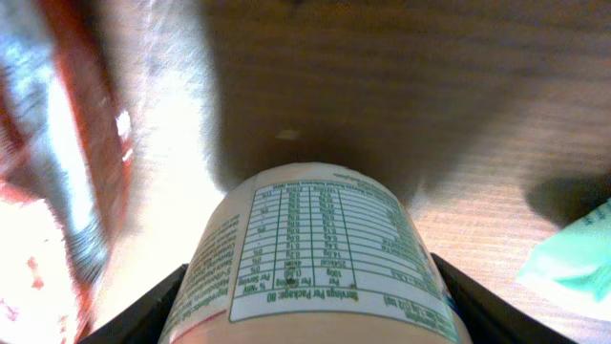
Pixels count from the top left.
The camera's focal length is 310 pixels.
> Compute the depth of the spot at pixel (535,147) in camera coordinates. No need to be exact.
87 mm
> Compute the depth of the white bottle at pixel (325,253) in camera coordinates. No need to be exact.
61 mm
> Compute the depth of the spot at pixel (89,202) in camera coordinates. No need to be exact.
81 mm
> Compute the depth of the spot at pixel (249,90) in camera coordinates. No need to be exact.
79 mm
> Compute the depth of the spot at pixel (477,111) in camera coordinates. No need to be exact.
80 mm
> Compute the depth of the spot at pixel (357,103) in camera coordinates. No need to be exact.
80 mm
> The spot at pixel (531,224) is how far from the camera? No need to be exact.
110 mm
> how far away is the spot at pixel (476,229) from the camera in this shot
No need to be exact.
114 mm
